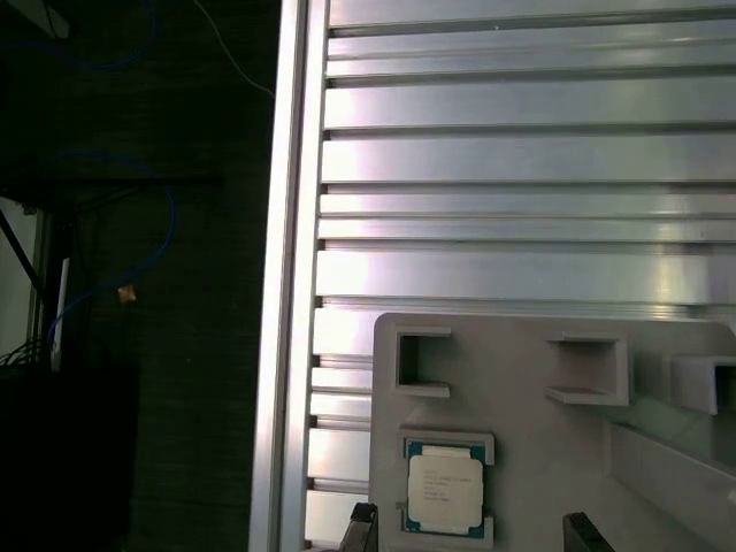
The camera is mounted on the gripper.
Q1. Tell me how far into the scene the cpu located at (x=445, y=487) sits, measured from the camera. Give it in cm. Just the number.
A1. 28.2

Q2. Find the depth of the point at (x=309, y=50). Give it in cm. Just the number.
A2. 32.0

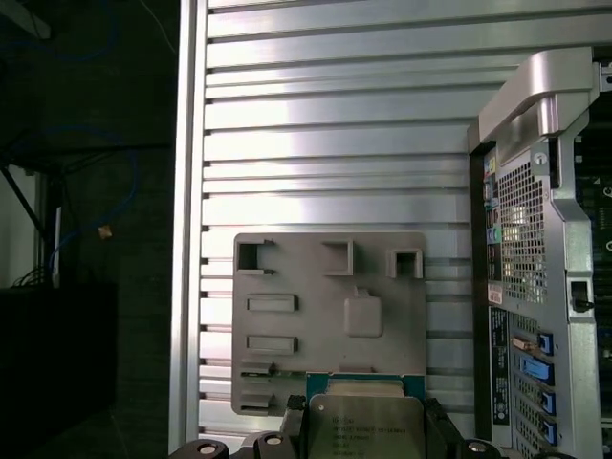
Q3. Tell me how far into the scene the point at (x=195, y=254) sits, measured from the camera. Give it in cm. Just the number.
A3. 46.4

Q4. Find the depth of the cpu located at (x=365, y=421). Give it in cm. Just the number.
A4. 13.5

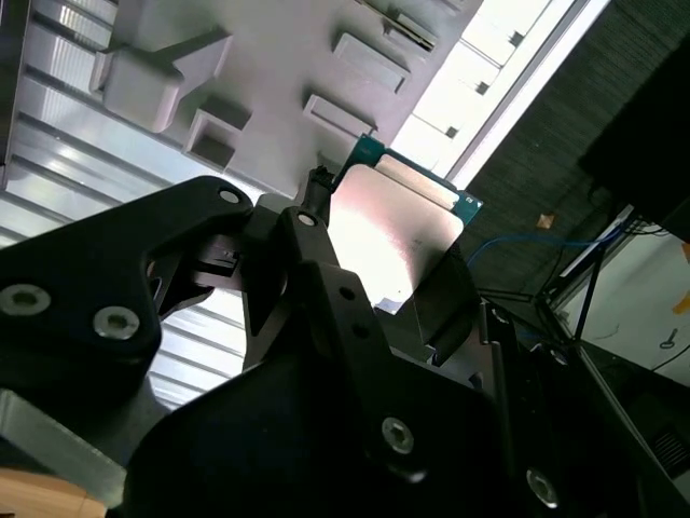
Q5. Tell me how far into the scene the point at (x=182, y=109) sits, measured from the camera. Give it in cm. Just the number.
A5. 32.9

Q6. Find the depth of the point at (x=526, y=304). Give it in cm. Just the number.
A6. 139.3

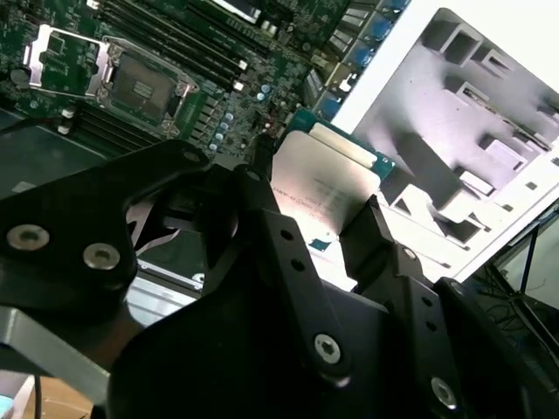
Q7. Tell me how far into the scene the cpu located at (x=325, y=179) sits, measured from the camera. Give it in cm. Just the number.
A7. 14.9

Q8. Find the depth of the point at (x=189, y=257). Give it in cm. Just the number.
A8. 29.8

